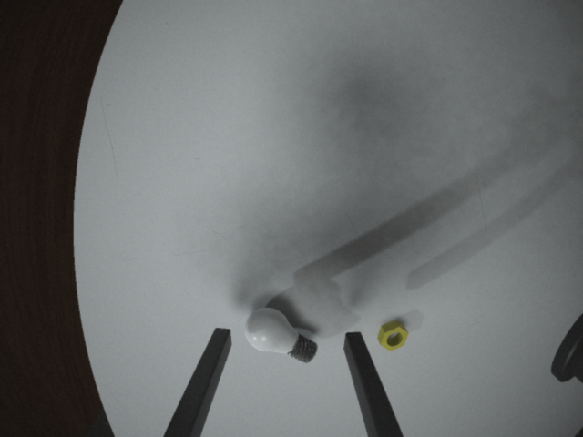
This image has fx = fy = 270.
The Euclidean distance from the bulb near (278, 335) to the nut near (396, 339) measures 76mm.
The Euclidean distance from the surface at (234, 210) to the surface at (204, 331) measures 79mm.
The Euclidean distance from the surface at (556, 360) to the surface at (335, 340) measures 270mm.
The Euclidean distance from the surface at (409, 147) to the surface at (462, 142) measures 36mm.
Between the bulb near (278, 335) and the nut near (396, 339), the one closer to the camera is the bulb.
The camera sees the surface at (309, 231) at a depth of 137mm.
